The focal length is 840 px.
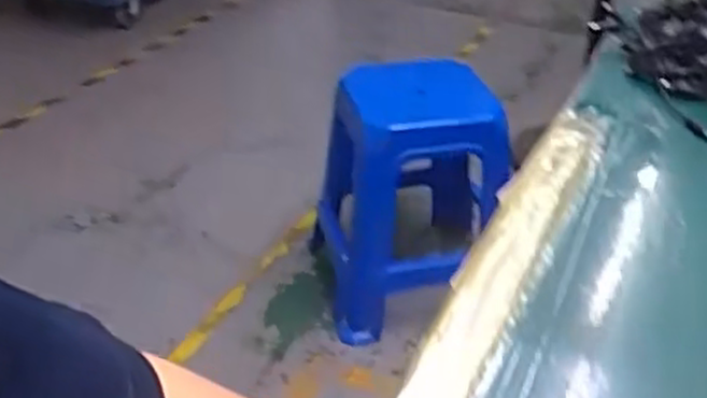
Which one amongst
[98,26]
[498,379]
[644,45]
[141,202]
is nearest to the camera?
[498,379]

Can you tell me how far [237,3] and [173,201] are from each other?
3.400 feet

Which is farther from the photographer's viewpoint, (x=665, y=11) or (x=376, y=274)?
(x=376, y=274)

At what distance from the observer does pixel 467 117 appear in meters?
1.53

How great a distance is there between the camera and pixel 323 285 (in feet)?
5.94

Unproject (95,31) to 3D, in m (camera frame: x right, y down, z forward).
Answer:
(-0.812, -0.528, 2.706)

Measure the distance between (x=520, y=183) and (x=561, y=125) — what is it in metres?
0.11

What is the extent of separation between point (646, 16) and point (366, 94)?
68.0cm

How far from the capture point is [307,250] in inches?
72.65

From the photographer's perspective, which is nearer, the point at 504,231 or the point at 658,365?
the point at 658,365

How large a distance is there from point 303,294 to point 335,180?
0.851 ft

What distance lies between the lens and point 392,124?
57.51 inches

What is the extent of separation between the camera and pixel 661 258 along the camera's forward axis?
62.4 centimetres

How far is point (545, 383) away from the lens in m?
0.50

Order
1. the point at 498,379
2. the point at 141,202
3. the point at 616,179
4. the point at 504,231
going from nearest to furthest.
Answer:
the point at 498,379
the point at 504,231
the point at 616,179
the point at 141,202

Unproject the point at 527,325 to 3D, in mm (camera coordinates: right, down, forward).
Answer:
(110, 80, 527)

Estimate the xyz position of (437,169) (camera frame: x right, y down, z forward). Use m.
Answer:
(0.178, -0.063, 1.775)

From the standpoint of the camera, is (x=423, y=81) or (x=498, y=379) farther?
(x=423, y=81)

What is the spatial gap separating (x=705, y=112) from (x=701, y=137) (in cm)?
4.6

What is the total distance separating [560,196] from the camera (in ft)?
2.10

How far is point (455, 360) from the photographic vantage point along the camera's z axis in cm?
49.6

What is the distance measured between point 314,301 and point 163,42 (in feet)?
4.08

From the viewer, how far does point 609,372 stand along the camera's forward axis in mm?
513
